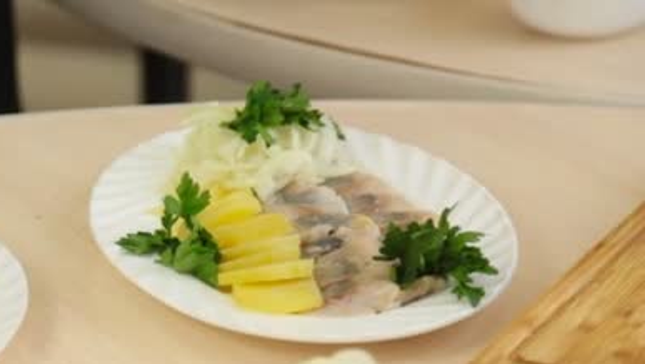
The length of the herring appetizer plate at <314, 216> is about 0.26 metres.
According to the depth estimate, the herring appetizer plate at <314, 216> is 1.21 metres from the camera.
